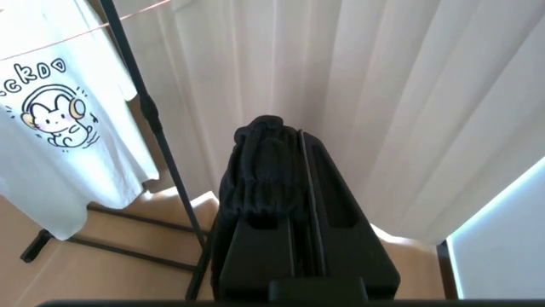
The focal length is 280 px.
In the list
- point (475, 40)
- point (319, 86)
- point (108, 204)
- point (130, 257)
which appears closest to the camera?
point (475, 40)

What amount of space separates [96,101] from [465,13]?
3.211 feet

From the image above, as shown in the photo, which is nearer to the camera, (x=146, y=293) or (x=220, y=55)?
(x=220, y=55)

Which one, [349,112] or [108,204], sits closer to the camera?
[349,112]

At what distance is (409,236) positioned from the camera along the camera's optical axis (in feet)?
4.11

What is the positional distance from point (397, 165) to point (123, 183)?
3.153 ft

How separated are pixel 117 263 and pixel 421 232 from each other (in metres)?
1.34

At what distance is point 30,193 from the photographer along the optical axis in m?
0.76

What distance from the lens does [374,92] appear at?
73.7 centimetres

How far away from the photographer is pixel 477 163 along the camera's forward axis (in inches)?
33.02

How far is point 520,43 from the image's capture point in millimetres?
571

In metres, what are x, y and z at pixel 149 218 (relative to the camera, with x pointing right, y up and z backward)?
(-0.595, -0.318, -1.352)

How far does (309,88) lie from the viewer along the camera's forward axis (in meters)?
0.78

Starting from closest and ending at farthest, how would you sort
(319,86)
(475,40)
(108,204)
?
1. (475,40)
2. (319,86)
3. (108,204)

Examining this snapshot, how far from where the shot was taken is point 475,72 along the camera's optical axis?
24.94 inches

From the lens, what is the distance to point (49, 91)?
0.71m

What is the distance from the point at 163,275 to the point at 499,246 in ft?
4.14

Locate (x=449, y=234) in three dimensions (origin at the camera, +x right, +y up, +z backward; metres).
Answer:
(0.754, -0.344, -1.167)

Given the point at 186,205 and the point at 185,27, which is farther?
the point at 186,205

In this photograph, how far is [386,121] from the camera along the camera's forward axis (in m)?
0.80

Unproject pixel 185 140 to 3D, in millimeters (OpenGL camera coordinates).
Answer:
(-345, 53, -1114)

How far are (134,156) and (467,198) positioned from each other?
1213 mm

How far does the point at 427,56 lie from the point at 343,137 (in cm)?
33.0
